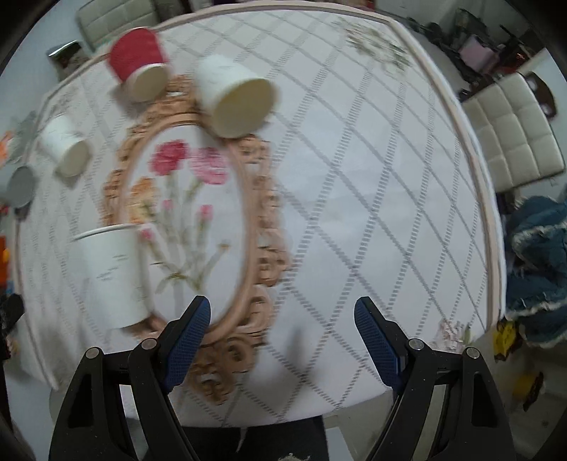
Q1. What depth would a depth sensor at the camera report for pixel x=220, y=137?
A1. 21 cm

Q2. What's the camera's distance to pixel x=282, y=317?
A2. 20 cm

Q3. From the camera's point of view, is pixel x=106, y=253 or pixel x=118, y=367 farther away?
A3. Pixel x=106, y=253

